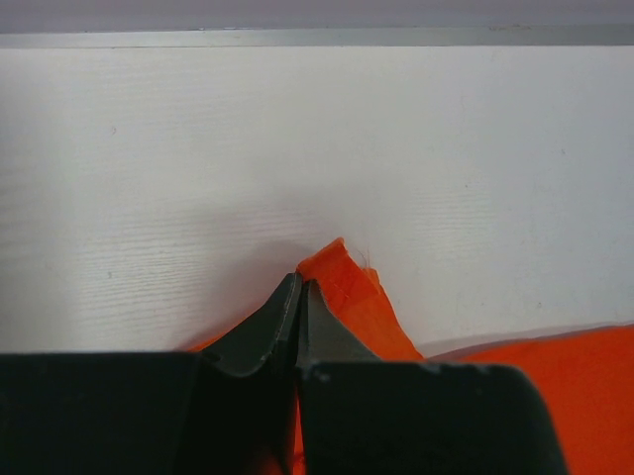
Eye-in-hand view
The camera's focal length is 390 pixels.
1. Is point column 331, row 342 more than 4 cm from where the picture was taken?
Yes
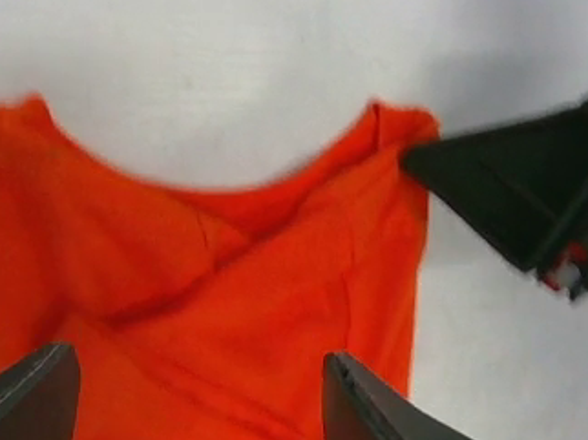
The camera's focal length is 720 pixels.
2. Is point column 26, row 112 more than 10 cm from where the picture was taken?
Yes
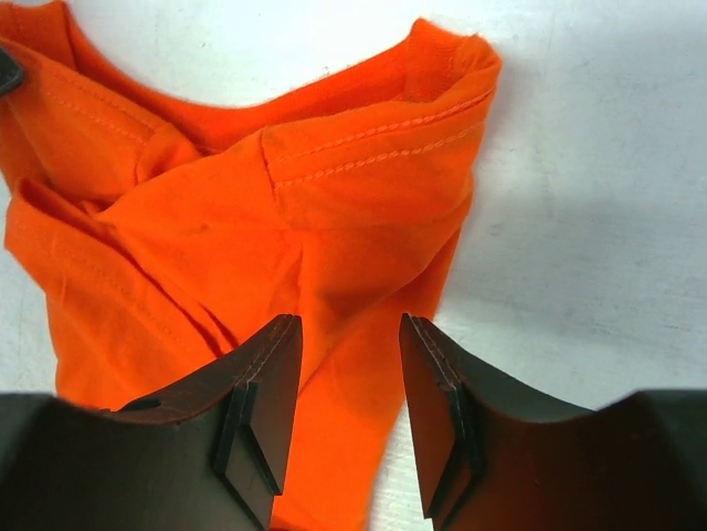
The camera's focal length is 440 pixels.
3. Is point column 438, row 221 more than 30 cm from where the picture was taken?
No
